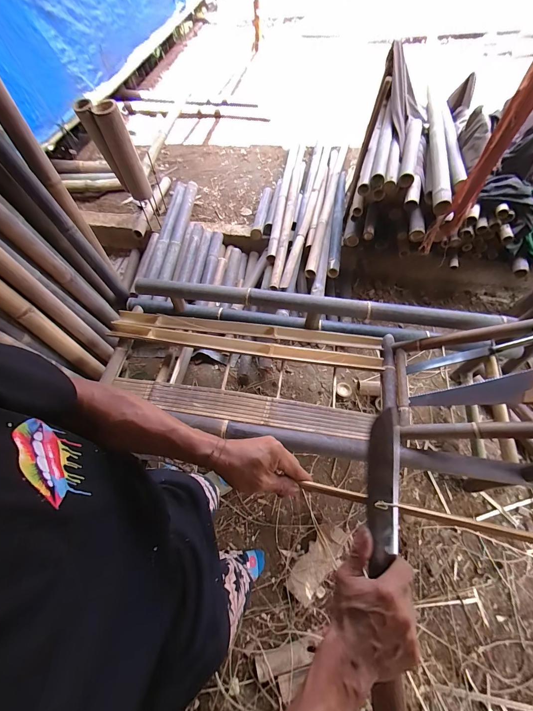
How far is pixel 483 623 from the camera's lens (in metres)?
1.03

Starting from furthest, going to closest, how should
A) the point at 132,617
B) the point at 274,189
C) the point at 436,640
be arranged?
the point at 274,189
the point at 436,640
the point at 132,617

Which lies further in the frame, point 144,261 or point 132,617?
point 144,261

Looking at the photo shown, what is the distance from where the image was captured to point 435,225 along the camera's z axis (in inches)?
48.72

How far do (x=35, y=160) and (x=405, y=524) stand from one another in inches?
77.29

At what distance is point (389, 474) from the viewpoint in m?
0.37

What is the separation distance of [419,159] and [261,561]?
1.90 meters

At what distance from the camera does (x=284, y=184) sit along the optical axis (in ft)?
6.11

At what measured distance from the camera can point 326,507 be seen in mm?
1234

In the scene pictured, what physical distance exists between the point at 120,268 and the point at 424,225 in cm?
168.0

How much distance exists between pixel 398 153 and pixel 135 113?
1.86 meters

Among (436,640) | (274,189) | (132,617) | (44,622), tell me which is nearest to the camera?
(44,622)

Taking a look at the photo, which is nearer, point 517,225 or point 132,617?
point 132,617

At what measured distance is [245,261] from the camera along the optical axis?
1.74 metres

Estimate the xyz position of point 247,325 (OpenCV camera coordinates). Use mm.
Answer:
(-83, -126, 1257)

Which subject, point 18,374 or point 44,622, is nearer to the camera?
point 44,622

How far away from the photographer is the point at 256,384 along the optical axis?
1.49 m

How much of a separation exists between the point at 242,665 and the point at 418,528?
0.80m

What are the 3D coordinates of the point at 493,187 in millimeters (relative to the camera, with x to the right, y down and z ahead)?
(1054, -779, 1415)

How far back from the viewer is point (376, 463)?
1.219 feet

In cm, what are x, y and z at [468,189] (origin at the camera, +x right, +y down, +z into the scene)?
(72.1, -59.3, 108.5)

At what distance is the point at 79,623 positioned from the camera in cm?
22.9

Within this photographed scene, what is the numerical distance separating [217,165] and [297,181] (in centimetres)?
57.1
